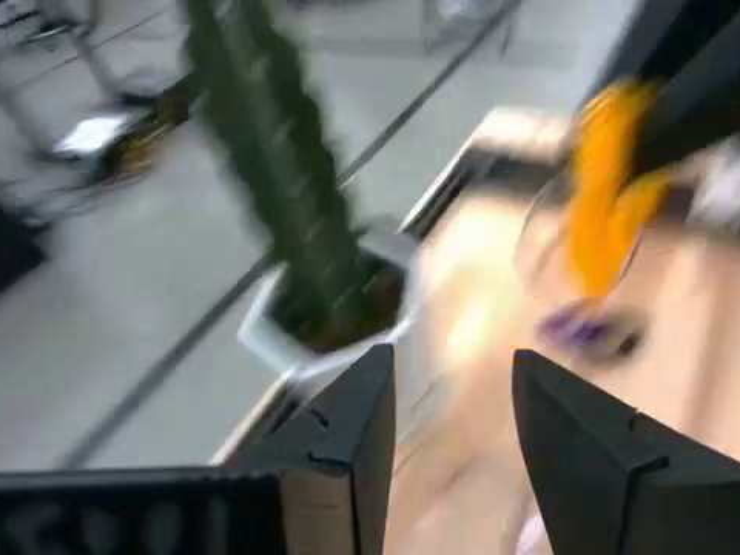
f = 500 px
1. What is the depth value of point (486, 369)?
It's 46.2 cm away.
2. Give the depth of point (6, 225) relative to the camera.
About 228.3 cm.
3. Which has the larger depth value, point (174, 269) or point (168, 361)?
Point (174, 269) is the farther one.
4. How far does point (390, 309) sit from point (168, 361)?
It comes to 169.8 cm.
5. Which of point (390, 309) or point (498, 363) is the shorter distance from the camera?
Point (390, 309), it seems.
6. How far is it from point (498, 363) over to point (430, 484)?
Roughly 12.9 cm in a straight line.
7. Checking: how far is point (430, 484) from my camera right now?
Roughly 40.2 cm.
